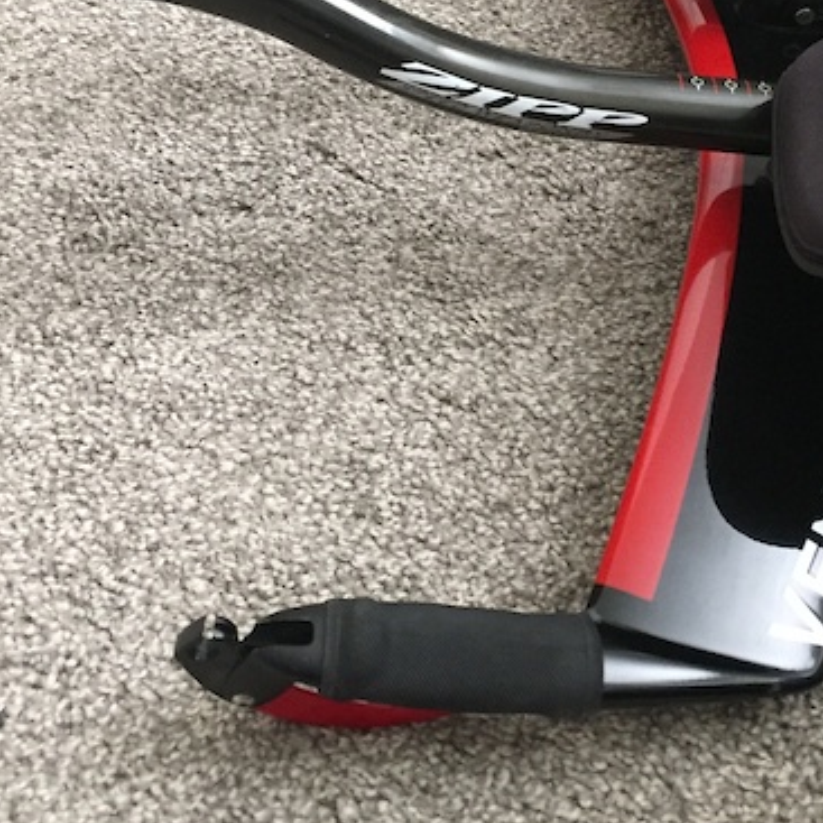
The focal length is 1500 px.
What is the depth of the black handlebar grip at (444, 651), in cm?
37.6
